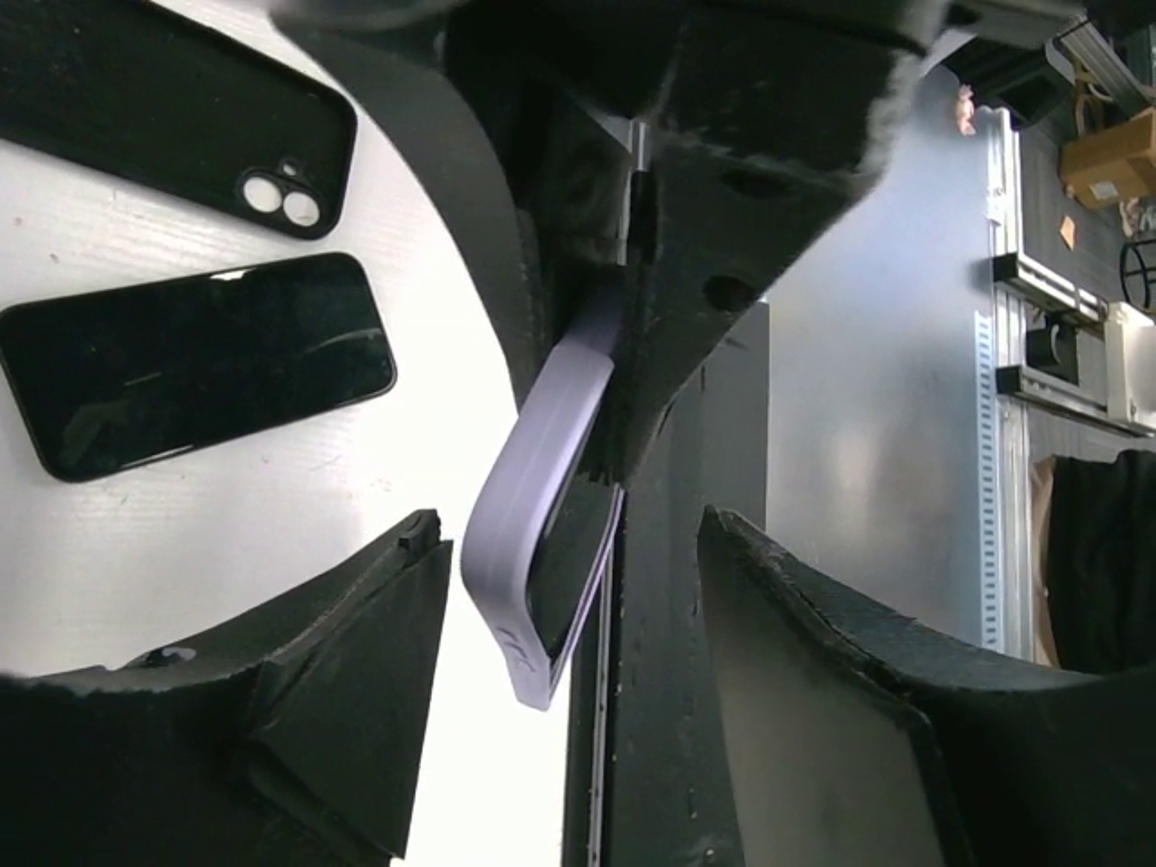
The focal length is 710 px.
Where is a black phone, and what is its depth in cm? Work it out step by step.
Position in the image: (138, 374)
Edge pixels: (174, 280), (220, 442)
Span in the image = sqrt((220 - 174)^2 + (442 - 280)^2) = 168 px
Actual span ≈ 7.1 cm
Depth = focal length * actual span / span in the image = 710 * 7.1 / 168 = 30.0 cm
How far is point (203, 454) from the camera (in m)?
0.302
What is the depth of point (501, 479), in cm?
12.5
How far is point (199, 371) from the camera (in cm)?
30.1
